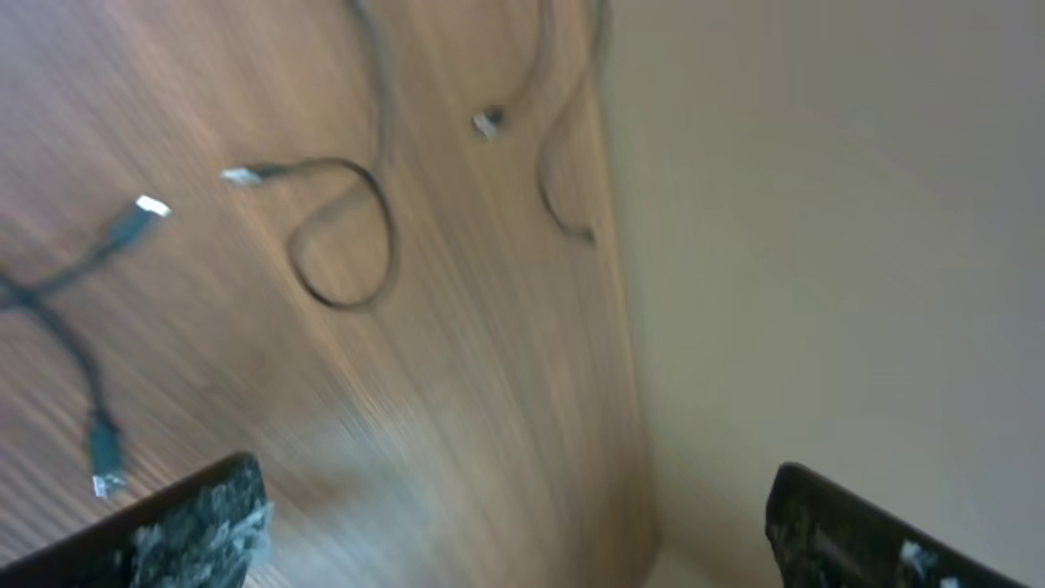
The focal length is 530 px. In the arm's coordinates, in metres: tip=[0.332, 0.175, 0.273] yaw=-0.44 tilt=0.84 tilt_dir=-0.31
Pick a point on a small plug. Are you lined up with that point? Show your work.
Small plug: pixel (103, 435)
Where the gripper would land if it went straight down: (115, 223)
Gap right in the picture ≈ -0.030 m
Gap up in the picture ≈ -0.119 m
Picture right, in the arm's axes = (cos(yaw), sin(yaw)) = (cos(-0.44), sin(-0.44)) = (0.905, -0.426)
Picture up, in the arm's axes = (-sin(yaw), cos(yaw)) = (0.426, 0.905)
Move = gap right × picture right + gap up × picture up = -0.030 × (0.905, -0.426) + (-0.119) × (0.426, 0.905) = (-0.078, -0.095) m
New position = tip + move = (0.332, 0.175) + (-0.078, -0.095) = (0.254, 0.080) m
Length of the move = √((-0.078)² + (-0.095)²) = 0.123 m
Lined up (within 0.02 m)? 0.123 ≥ 0.02, so no
